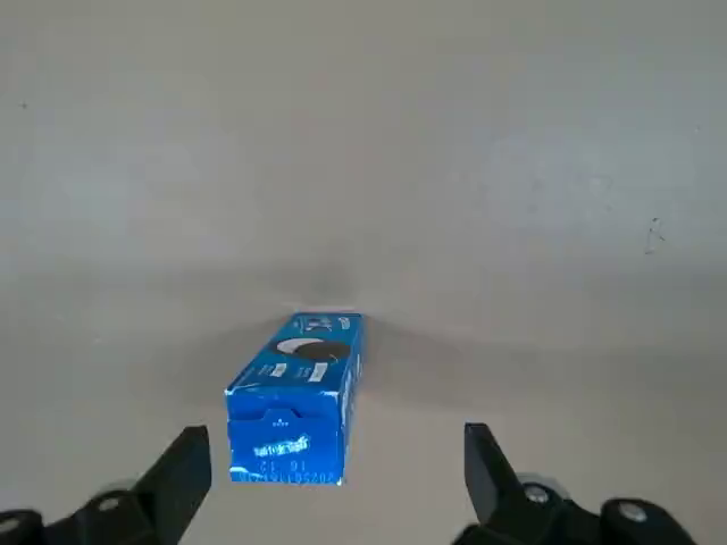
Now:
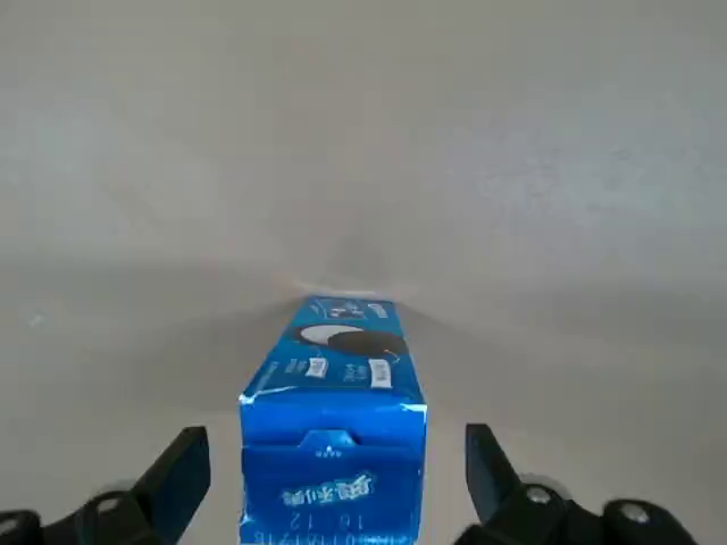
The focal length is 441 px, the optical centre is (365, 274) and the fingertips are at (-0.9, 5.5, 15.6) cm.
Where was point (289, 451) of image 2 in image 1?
[256, 422]
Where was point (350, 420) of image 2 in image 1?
[292, 402]
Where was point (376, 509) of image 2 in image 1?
[312, 457]
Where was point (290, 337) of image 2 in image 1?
[269, 348]
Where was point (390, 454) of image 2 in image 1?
[318, 422]
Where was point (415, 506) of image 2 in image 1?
[338, 455]
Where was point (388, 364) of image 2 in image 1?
[327, 366]
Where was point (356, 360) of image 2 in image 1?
[307, 364]
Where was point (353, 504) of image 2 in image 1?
[298, 454]
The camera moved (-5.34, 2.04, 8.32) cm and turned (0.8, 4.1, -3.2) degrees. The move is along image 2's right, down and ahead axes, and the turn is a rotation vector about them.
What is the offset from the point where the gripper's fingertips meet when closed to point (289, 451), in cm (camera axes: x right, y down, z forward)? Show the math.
Match in image 1: (256, 422)
Lens distortion: small
With the camera's turn undone = (256, 422) rotated by (-0.8, -4.1, 3.2) degrees = (213, 425)
Disparity in x = 213 - 289 = -76 px
Pixels from centre = 213 - 365 = -152 px
Depth = (focal length · move right - pixels from centre · move ahead) / disparity = (441 · (-5.34) - (-152) · 8.32) / (-76) = (-2354.94 - (-1264.64)) / (-76) = -1090.3 / (-76) = 14.3 cm
Right of the camera = (x - centre x) · depth / focal length = (289 - 365) · 14.3 / 441 = -2.5 cm
Down from the camera = (y - centre y) · depth / focal length = (451 - 274) · 14.3 / 441 = 5.7 cm
From the fingertips = (right, down, depth) - fingertips = (-2.5, 5.7, 14.3) - (-0.9, 5.5, 15.6) = (-1.6, 0.2, -1.3) cm
Would the fingertips close on that exact spot? yes
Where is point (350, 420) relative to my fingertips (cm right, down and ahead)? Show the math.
Match in image 1: (292, 402)
Lens distortion: small
With the camera's turn undone = (292, 402) rotated by (-0.8, -4.1, 3.2) degrees = (251, 405)
Disparity in x = 251 - 350 = -99 px
Pixels from centre = 251 - 365 = -114 px
Depth = (focal length · move right - pixels from centre · move ahead) / disparity = (441 · (-5.34) - (-114) · 8.32) / (-99) = (-2354.94 - (-948.48)) / (-99) = -1406.46 / (-99) = 14.2 cm
Right of the camera = (x - centre x) · depth / focal length = (350 - 365) · 14.2 / 441 = -0.5 cm
Down from the camera = (y - centre y) · depth / focal length = (420 - 274) · 14.2 / 441 = 4.7 cm
From the fingertips = (right, down, depth) - fingertips = (-0.5, 4.7, 14.2) - (-0.9, 5.5, 15.6) = (0.4, -0.8, -1.4) cm
Would the fingertips close on that exact spot? yes
